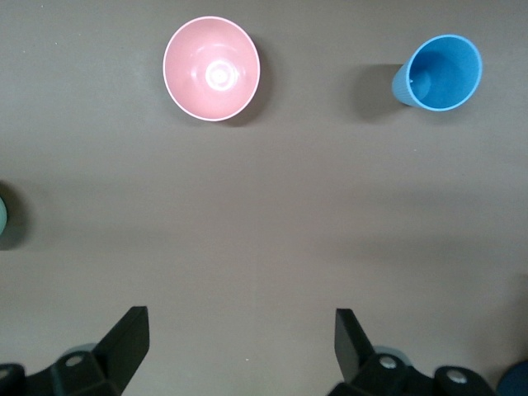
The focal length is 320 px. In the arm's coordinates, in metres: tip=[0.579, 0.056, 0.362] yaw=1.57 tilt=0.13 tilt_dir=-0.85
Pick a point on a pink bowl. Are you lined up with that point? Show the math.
Pink bowl: at (211, 65)
Going straight down, the gripper lands at: (279, 190)
Gap right in the picture: about -0.098 m
Gap up in the picture: about 0.192 m
Picture right, in the arm's axes = (cos(yaw), sin(yaw)) = (cos(1.57), sin(1.57)) = (0.001, 1.000)
Picture up, in the arm's axes = (-sin(yaw), cos(yaw)) = (-1.000, 0.001)
Move = gap right * picture right + gap up * picture up = -0.098 * (0.001, 1.000) + 0.192 * (-1.000, 0.001) = (-0.192, -0.098) m
Goal = tip + move = (0.579, 0.056) + (-0.192, -0.098) = (0.387, -0.042) m
Distance to move = sqrt((-0.192)^2 + (-0.098)^2) = 0.216 m
Lined up (within 0.02 m)? 0.216 >= 0.02, so no
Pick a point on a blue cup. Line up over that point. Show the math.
Blue cup: at (439, 77)
Going straight down, the gripper lands at: (279, 190)
Gap right in the picture: about 0.223 m
Gap up in the picture: about 0.163 m
Picture right, in the arm's axes = (cos(yaw), sin(yaw)) = (cos(1.57), sin(1.57)) = (0.001, 1.000)
Picture up, in the arm's axes = (-sin(yaw), cos(yaw)) = (-1.000, 0.001)
Move = gap right * picture right + gap up * picture up = 0.223 * (0.001, 1.000) + 0.163 * (-1.000, 0.001) = (-0.163, 0.223) m
Goal = tip + move = (0.579, 0.056) + (-0.163, 0.223) = (0.416, 0.279) m
Distance to move = sqrt((-0.163)^2 + 0.223^2) = 0.276 m
Lined up before the move (within 0.02 m)? 0.276 >= 0.02, so no
